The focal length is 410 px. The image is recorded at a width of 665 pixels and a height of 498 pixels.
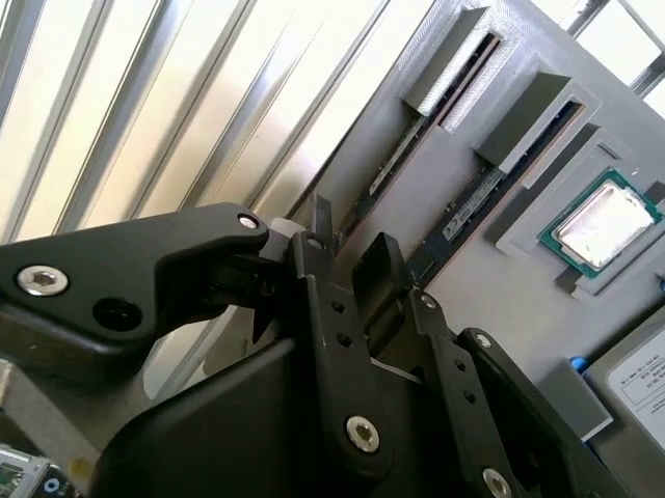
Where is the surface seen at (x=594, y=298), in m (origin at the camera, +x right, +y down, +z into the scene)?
(0.118, 0.022, 0.183)

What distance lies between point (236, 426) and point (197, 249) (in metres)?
0.040

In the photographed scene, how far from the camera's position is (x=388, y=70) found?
0.152 m

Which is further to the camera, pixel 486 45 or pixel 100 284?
pixel 486 45

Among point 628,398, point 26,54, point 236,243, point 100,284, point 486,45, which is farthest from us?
point 628,398

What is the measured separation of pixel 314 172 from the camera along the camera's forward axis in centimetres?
16.8

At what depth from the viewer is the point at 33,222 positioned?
0.572ft

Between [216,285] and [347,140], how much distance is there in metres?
0.087

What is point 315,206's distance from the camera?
0.451 feet

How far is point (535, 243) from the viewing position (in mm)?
171

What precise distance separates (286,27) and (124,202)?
0.096 metres

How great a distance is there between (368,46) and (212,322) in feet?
0.459

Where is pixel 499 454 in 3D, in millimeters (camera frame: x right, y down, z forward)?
(29, 36, 72)

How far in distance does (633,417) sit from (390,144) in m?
0.164

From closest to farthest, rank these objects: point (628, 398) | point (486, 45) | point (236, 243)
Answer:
1. point (236, 243)
2. point (486, 45)
3. point (628, 398)

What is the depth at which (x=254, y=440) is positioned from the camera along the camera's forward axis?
6.1 centimetres

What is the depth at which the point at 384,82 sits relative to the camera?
0.494 feet

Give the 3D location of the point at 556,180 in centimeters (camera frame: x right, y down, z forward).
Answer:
(8.6, -2.6, 15.7)

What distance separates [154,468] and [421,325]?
7.4 cm

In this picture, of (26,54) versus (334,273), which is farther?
(26,54)

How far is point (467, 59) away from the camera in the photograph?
125mm

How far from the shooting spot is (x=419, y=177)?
0.544 feet

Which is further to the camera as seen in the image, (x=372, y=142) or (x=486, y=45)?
(x=372, y=142)
